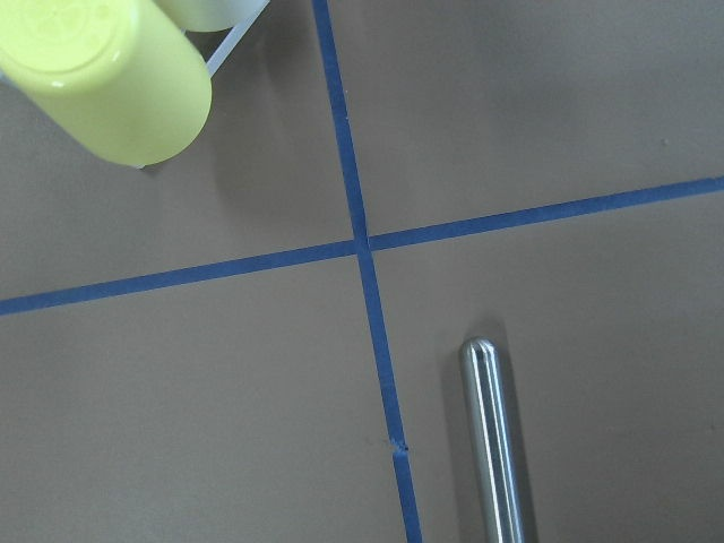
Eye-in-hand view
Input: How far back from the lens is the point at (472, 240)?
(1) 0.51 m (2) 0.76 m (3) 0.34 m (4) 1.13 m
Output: (3) 0.34 m
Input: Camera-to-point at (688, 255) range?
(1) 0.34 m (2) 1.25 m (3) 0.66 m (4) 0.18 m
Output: (1) 0.34 m
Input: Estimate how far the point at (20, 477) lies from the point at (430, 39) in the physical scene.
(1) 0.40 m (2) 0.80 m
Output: (1) 0.40 m
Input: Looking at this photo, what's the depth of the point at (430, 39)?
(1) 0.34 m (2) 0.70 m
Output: (1) 0.34 m
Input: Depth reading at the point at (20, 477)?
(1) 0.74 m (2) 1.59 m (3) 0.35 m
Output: (3) 0.35 m
